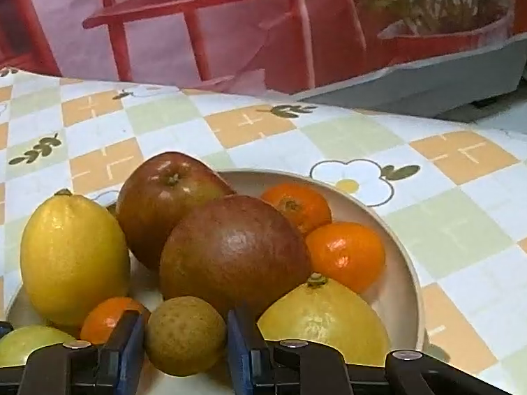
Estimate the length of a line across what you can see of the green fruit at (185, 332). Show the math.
Actual size ≈ 2.3 cm
Endpoints: (185, 296), (185, 375)
Apparent size = 375 - 296 = 79 px
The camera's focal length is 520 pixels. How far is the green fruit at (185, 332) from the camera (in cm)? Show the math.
Distance = focal length * actual size / apparent size = 520 * 2.3 / 79 = 15.1 cm
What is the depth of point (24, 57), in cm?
80.1
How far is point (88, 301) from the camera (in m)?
0.241
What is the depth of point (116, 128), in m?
0.431
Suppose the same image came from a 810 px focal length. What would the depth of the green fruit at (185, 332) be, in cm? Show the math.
Distance = focal length * actual size / apparent size = 810 * 2.3 / 79 = 23.6 cm
